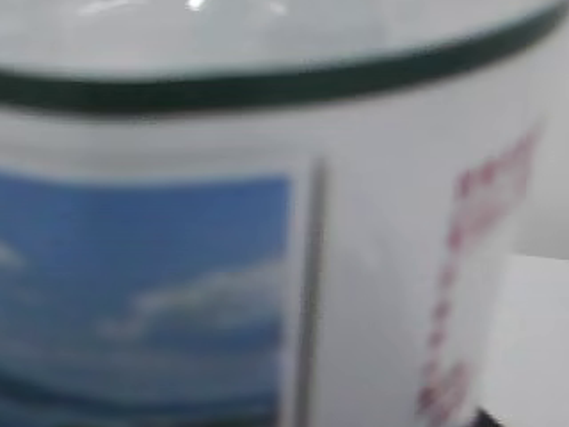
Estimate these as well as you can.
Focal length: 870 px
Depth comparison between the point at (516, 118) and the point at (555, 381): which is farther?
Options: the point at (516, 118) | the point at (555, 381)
the point at (516, 118)
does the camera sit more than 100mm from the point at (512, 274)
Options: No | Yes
Yes
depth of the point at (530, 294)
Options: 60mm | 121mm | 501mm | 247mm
247mm
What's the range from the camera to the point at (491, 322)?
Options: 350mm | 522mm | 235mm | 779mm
235mm
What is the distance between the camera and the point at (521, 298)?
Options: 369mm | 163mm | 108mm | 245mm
245mm
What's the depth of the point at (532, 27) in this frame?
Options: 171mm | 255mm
255mm
